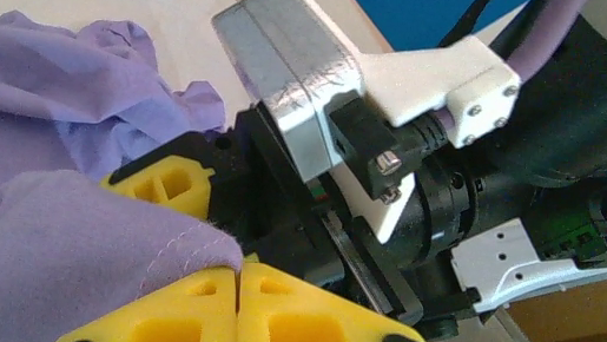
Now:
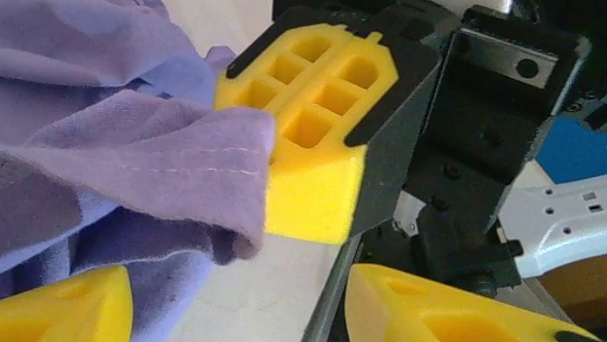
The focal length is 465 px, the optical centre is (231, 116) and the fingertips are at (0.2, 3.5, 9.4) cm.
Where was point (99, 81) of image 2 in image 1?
[76, 118]
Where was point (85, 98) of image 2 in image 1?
[63, 129]
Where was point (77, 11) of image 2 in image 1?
[62, 51]
